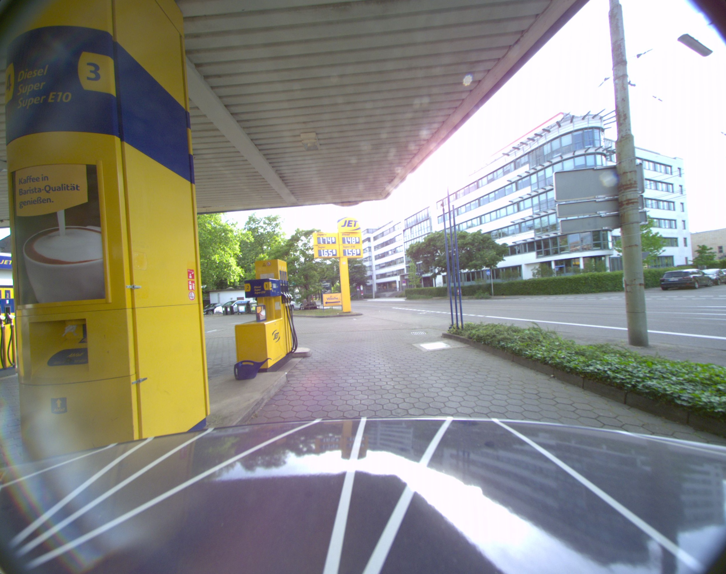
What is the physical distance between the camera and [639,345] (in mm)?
5942

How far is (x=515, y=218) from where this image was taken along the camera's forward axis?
37.9m

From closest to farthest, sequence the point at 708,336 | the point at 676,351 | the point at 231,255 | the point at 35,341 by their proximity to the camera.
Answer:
the point at 35,341 < the point at 676,351 < the point at 708,336 < the point at 231,255

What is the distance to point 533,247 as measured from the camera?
36262 mm

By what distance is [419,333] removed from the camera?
34.4 ft

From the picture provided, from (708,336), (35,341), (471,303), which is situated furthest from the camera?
(471,303)

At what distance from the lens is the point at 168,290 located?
239cm

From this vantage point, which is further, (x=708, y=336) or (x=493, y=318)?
(x=493, y=318)

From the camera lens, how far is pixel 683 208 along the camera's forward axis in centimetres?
4536

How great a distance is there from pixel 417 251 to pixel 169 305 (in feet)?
112

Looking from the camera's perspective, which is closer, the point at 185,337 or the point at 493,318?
the point at 185,337

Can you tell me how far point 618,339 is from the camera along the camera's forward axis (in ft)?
25.3

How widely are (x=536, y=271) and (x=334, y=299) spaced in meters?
30.3

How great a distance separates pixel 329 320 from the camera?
1813 cm

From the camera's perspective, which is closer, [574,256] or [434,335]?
[434,335]

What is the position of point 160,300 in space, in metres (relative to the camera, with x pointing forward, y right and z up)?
(2.29, -1.84, -0.09)

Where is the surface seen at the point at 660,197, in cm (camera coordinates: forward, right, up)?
(4221, 4904, 1532)

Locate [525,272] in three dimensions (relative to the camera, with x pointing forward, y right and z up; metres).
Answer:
(37.02, 23.39, 2.47)

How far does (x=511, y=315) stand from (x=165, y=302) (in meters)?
15.6

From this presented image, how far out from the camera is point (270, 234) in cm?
5920

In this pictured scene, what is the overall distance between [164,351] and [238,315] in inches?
1064

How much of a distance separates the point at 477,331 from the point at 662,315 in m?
9.86

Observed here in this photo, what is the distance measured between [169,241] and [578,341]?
9.78 m
